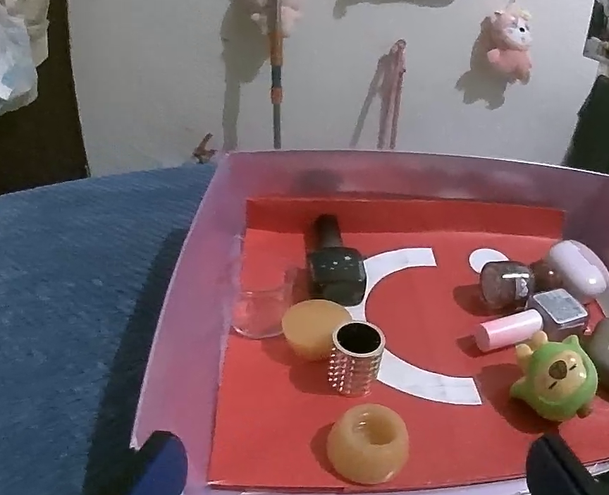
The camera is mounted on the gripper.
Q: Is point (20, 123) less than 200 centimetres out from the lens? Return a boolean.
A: True
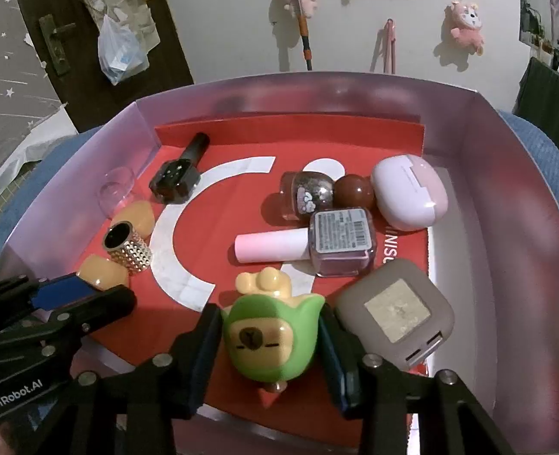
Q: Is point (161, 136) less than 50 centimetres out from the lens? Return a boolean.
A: True
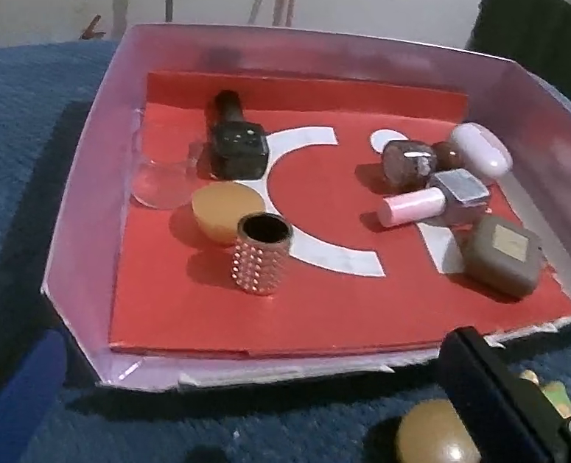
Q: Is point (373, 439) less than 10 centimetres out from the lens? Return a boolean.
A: False
